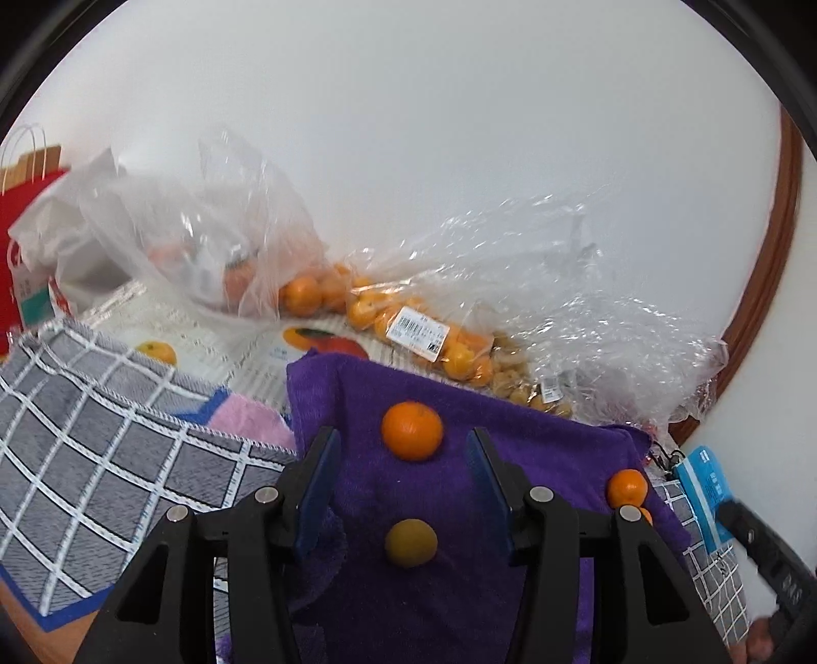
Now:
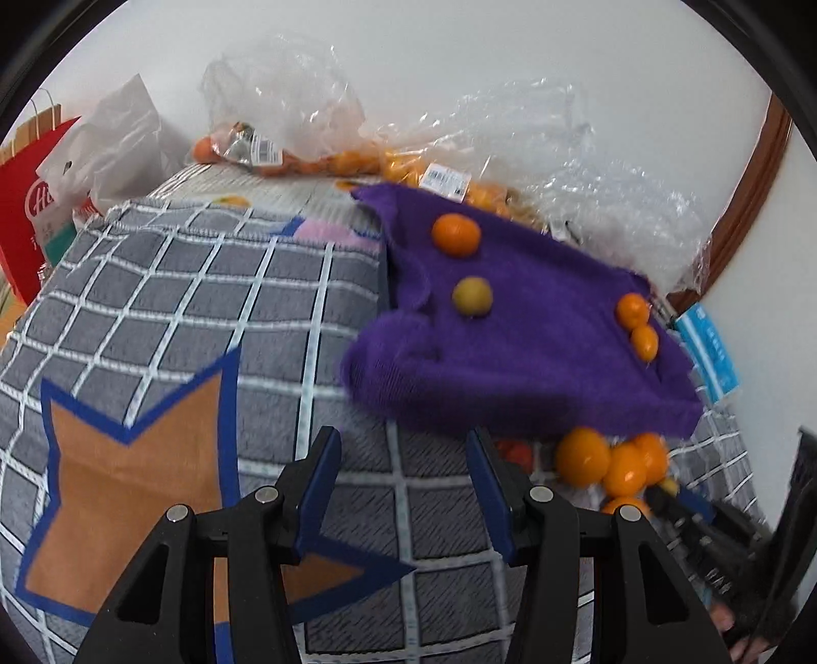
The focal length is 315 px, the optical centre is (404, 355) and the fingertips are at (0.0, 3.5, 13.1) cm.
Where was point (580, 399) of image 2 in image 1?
out of view
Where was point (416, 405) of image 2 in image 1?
out of view
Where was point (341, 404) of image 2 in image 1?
out of view
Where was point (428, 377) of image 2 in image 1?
out of view
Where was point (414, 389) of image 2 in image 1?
out of view
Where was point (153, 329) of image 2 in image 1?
[59, 518]
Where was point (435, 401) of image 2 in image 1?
out of view
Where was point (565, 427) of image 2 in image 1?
out of view
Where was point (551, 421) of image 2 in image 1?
out of view
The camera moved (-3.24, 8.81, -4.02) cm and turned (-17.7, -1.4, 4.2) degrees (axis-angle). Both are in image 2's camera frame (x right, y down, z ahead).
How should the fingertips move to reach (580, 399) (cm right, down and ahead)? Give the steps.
Match in image 1: out of view, so can't triangulate
Depth by eye: about 14.7 cm
Right of the camera: about 9.4 cm
Down from the camera: about 2.3 cm
Offset = (right, down, depth) - fingertips = (9.4, 2.3, 14.7) - (0.0, 3.5, 13.1) = (9.4, -1.2, 1.6) cm
Would the fingertips close on that exact spot? no
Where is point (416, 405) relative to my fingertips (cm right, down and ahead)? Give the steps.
Match in image 1: out of view, so can't triangulate
Depth by eye: about 13.4 cm
Right of the camera = (x - centre x) * depth / focal length = (416 - 404) * 13.4 / 315 = 0.5 cm
Down from the camera = (y - centre y) * depth / focal length = (405 - 355) * 13.4 / 315 = 2.1 cm
Offset = (right, down, depth) - fingertips = (0.5, 2.1, 13.4) - (0.0, 3.5, 13.1) = (0.5, -1.4, 0.3) cm
Would the fingertips close on that exact spot? maybe
